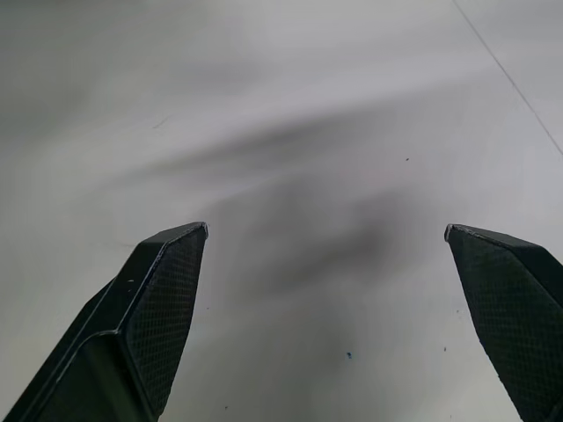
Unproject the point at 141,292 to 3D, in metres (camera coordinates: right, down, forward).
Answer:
(-0.025, 0.015, 0.063)

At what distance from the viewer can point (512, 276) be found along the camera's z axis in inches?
2.85

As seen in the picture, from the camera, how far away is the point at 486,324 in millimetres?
83

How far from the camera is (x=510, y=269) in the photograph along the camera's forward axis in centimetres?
7.3

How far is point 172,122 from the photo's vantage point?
0.194 m

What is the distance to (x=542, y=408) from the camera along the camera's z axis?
6.5cm

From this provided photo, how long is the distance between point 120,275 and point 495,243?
0.268 feet

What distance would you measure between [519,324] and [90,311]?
8.4 cm

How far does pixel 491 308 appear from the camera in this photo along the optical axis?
0.265 feet

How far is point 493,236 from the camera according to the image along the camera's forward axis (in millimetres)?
85

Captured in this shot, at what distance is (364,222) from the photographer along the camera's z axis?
189 mm

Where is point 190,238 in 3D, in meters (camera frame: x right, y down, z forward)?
(-0.022, 0.007, 0.088)

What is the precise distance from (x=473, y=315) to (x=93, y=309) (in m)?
0.089

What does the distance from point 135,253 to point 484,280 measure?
0.082 metres

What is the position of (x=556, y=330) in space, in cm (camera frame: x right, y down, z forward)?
(4.9, 2.1, 6.1)

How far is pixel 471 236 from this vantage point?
90mm

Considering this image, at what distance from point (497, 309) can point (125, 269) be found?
0.081 metres

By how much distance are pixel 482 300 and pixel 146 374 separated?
0.078 meters
